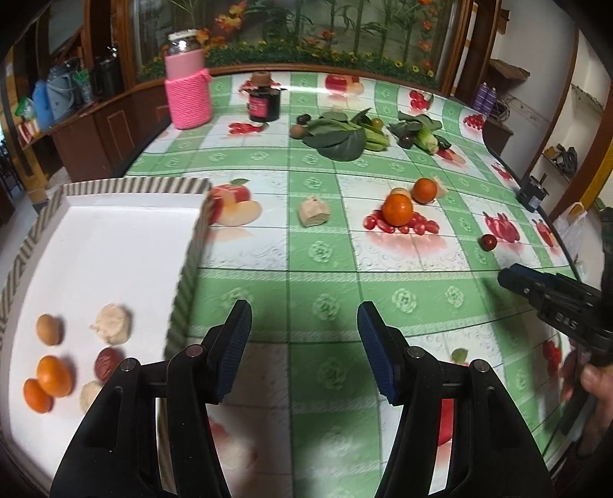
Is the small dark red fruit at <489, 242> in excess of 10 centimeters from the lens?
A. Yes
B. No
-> A
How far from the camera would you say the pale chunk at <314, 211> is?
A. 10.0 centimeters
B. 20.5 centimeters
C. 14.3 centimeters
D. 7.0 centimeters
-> B
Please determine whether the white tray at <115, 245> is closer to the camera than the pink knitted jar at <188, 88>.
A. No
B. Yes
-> B
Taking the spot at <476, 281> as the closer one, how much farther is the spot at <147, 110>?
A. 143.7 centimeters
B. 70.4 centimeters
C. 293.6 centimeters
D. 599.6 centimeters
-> B
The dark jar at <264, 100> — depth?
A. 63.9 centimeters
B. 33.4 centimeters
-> B
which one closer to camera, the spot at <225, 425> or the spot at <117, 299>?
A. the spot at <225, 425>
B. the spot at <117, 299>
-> A
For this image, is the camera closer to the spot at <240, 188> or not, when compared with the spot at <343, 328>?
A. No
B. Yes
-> A
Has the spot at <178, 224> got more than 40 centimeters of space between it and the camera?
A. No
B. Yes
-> A
